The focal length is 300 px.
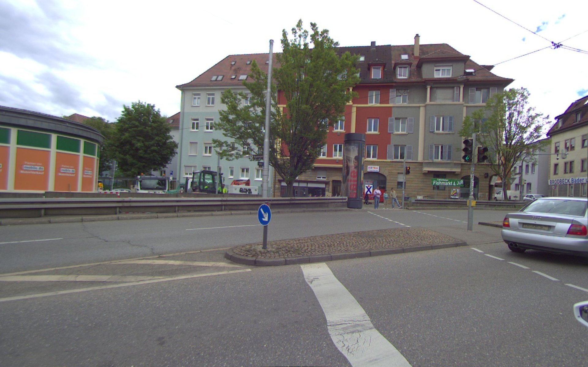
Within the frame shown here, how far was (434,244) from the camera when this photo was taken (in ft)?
24.7

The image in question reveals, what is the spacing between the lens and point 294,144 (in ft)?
56.0

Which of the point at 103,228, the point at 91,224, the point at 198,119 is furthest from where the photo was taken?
the point at 198,119

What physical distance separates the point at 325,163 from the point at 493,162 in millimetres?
19204

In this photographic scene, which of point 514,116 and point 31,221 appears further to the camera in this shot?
point 514,116

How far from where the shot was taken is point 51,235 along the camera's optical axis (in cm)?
720

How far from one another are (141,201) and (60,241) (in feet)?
16.7

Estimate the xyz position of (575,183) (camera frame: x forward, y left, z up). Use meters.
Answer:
(42.13, -39.04, 0.30)

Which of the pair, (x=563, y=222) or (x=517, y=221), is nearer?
(x=563, y=222)

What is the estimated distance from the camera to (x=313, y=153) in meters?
18.0

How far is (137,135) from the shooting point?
41.2 metres

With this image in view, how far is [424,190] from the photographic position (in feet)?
118

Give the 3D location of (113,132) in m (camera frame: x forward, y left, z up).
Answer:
(40.41, 24.51, 6.86)

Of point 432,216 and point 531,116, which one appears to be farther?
point 531,116

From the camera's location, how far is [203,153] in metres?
41.6

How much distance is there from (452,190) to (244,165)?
25.8 meters

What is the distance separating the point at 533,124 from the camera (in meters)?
27.8

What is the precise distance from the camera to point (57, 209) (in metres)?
10.1

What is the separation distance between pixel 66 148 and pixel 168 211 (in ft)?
16.2

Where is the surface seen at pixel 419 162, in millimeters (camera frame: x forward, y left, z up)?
(36176, -14780, 2688)

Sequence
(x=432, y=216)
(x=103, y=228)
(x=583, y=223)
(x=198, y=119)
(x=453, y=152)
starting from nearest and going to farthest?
(x=583, y=223), (x=103, y=228), (x=432, y=216), (x=453, y=152), (x=198, y=119)

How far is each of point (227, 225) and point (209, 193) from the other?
431 cm

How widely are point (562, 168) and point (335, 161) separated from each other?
118 feet
